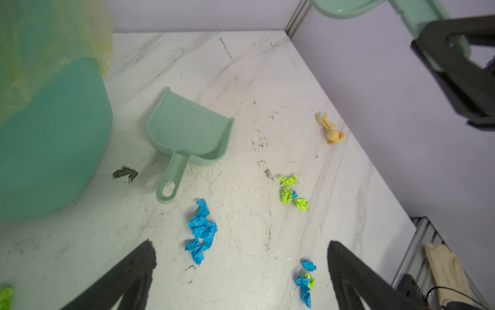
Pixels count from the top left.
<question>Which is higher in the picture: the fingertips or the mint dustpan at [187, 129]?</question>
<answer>the mint dustpan at [187, 129]</answer>
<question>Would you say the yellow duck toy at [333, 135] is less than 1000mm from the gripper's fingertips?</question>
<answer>yep</answer>
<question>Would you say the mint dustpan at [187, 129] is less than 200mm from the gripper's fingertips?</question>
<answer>nope</answer>
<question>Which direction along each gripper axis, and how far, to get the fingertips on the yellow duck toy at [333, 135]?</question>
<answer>right 243mm, down 80mm, forward 362mm</answer>
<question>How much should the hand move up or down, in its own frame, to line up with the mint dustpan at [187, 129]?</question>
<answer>down 26mm</answer>
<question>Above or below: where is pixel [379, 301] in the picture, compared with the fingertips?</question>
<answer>below</answer>
